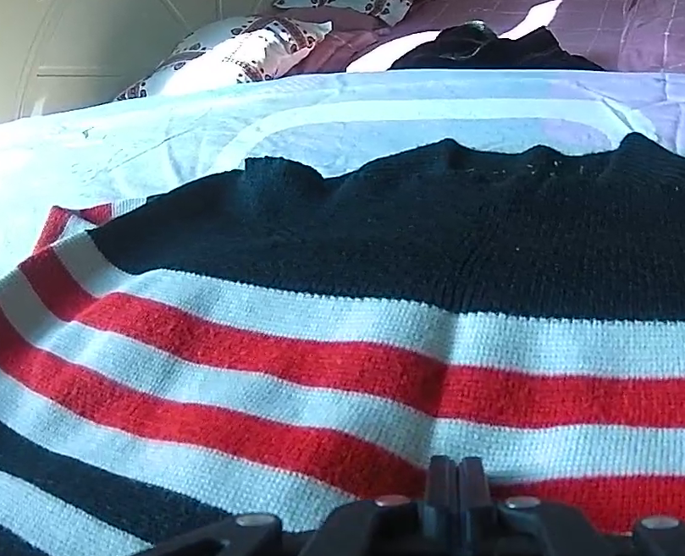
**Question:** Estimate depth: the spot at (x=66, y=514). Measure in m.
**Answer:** 0.164m

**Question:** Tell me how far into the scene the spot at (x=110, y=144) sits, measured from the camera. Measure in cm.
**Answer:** 47.1cm

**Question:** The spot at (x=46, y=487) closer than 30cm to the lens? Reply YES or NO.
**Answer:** YES

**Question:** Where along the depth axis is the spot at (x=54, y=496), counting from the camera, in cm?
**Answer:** 17.1cm

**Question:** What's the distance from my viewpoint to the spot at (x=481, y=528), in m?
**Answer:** 0.092m

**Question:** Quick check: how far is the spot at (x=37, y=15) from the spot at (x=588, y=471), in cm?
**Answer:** 132.0cm

